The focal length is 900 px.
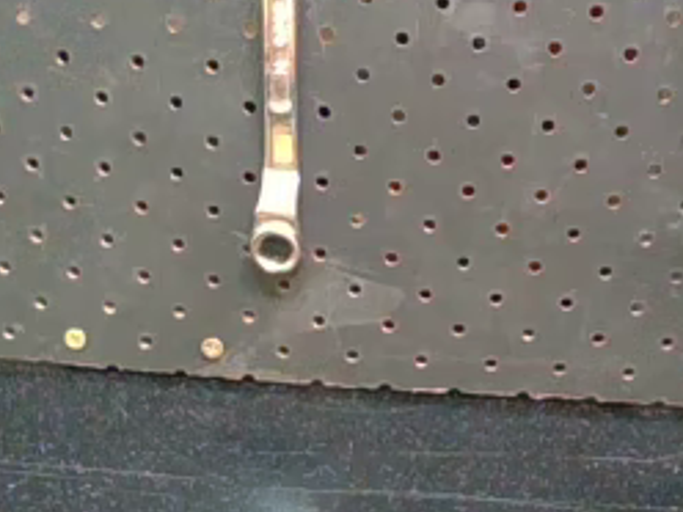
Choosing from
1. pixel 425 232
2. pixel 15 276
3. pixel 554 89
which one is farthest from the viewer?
pixel 15 276

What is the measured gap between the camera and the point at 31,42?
12.53 inches

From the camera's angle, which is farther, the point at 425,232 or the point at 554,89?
the point at 425,232

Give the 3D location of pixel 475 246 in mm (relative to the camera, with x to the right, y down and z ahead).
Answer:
(49, -4, 320)

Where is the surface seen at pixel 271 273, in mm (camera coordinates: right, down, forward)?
(-25, 6, 333)

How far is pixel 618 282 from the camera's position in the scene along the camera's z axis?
31.7cm

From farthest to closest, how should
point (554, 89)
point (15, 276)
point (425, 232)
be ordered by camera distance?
1. point (15, 276)
2. point (425, 232)
3. point (554, 89)

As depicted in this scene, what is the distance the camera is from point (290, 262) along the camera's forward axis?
1.060 ft

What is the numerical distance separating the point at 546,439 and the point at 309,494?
0.285ft

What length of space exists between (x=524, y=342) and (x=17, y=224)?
191mm

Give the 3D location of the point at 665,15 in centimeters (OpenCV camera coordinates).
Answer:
(10.9, -8.1, 28.8)

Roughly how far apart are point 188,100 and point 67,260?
7.7 cm

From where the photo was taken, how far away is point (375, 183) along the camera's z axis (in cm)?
31.8

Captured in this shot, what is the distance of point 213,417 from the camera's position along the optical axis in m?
0.332

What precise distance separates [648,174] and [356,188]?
0.103 m

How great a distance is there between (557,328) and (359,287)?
7.5cm

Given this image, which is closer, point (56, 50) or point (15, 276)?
point (56, 50)

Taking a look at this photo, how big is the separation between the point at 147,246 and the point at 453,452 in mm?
134

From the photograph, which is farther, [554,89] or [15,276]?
[15,276]

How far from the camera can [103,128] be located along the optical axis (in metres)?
0.324

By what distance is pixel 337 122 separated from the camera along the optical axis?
313mm

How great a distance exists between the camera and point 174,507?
0.969ft

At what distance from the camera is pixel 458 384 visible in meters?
0.337
